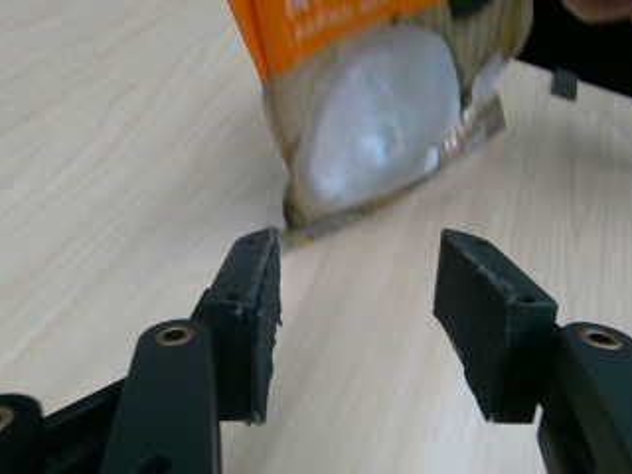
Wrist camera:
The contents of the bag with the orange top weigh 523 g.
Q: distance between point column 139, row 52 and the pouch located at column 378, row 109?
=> 21.5 centimetres
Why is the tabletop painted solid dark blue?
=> It isn't; it's pale wood-grain.
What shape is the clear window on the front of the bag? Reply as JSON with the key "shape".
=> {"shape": "oval"}
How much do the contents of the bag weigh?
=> 523 g
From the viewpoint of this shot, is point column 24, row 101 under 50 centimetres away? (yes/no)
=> yes
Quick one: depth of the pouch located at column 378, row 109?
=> 19.7 centimetres
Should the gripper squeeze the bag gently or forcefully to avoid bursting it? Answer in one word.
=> Gently
